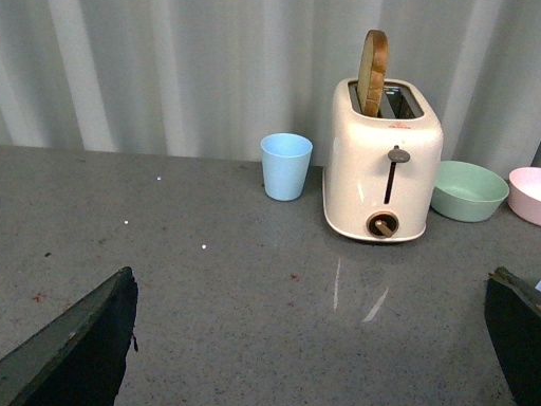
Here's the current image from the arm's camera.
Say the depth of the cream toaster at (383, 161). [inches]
19.3
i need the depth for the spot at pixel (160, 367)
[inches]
15.8
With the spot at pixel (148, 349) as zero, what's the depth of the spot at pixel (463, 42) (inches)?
7.9
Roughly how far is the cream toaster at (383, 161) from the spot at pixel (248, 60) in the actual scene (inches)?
12.0
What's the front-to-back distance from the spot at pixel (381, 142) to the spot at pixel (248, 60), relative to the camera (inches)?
7.4
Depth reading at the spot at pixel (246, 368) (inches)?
15.8
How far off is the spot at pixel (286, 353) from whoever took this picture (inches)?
16.5
